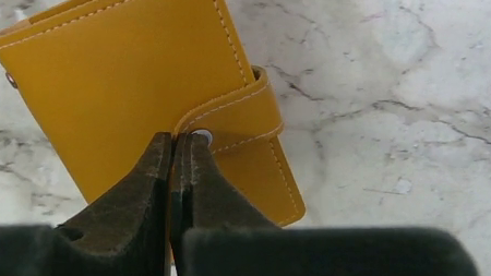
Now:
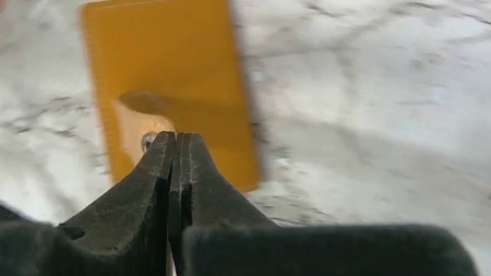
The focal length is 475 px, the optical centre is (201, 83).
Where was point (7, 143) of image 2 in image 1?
out of view
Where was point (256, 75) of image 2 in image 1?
hidden
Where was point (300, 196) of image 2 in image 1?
hidden
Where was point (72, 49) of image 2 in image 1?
hidden
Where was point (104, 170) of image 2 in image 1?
[47, 211]
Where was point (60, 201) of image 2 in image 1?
out of view
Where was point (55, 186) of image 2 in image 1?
out of view
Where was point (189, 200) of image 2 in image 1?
on the gripper
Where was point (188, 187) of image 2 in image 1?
on the gripper
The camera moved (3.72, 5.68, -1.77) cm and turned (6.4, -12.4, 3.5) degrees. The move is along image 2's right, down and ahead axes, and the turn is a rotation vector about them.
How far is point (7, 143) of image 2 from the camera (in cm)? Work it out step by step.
Same point in image 1: out of view, so can't triangulate
Estimated depth ≈ 35.4 cm
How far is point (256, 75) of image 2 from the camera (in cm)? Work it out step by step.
Same point in image 1: hidden, so can't triangulate
Estimated depth ≈ 24.0 cm
